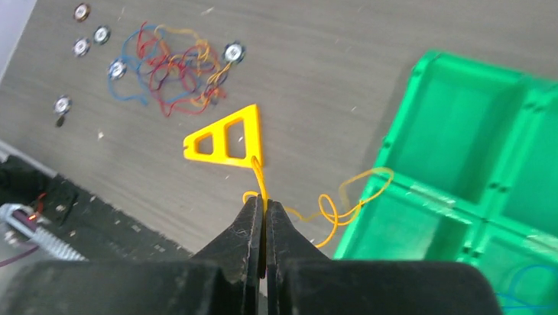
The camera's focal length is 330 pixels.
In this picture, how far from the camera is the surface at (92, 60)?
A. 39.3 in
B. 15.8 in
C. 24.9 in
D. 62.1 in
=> C.
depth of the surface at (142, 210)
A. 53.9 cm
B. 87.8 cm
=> A.
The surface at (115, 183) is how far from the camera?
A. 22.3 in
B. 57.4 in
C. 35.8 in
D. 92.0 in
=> A.
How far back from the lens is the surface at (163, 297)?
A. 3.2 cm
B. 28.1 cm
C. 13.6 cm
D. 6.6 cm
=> A.
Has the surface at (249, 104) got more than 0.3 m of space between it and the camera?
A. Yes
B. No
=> A.
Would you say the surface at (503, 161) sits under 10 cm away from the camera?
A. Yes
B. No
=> B.
